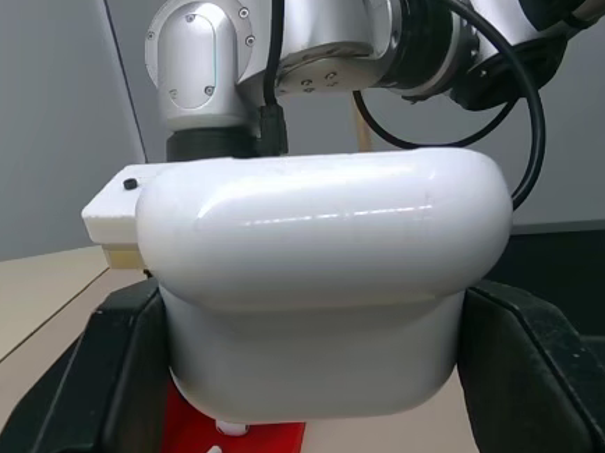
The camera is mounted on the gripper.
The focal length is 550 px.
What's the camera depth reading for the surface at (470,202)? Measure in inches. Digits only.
2.9

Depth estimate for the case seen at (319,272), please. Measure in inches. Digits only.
2.8

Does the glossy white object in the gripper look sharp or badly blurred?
Fairly sharp

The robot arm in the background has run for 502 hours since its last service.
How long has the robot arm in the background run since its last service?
502 hours

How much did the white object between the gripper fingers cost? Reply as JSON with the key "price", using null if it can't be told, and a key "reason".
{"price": null, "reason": "The photo does not show what the object cost."}

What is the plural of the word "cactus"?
The plural of "cactus" is "cacti" or "cactuses".

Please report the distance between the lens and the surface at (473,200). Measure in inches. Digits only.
2.9

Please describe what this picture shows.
A glossy white rounded object is held between two black gripper fingers, with a white and black robot arm with cables behind it and something red below.

